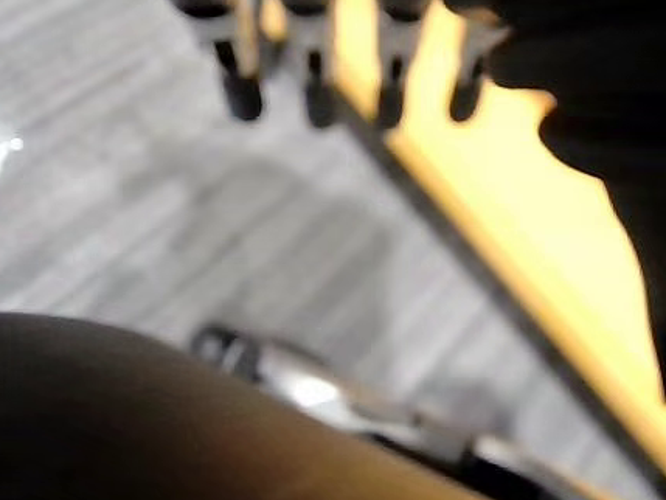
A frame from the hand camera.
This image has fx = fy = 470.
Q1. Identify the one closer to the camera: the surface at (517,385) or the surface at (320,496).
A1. Between the surface at (517,385) and the surface at (320,496), the lens is nearest to the surface at (320,496).

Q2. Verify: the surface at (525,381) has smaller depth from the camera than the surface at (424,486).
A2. no

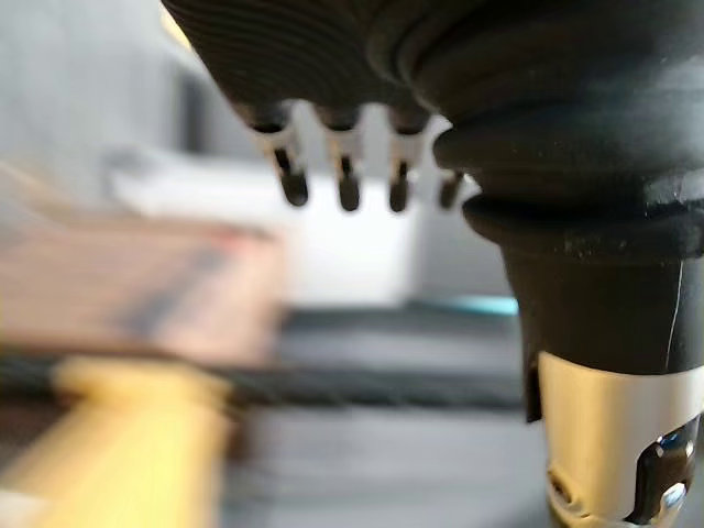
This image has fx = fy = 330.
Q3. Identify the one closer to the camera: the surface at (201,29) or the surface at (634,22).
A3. Between the surface at (201,29) and the surface at (634,22), the lens is nearest to the surface at (634,22).

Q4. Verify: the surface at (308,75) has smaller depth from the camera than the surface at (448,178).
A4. yes

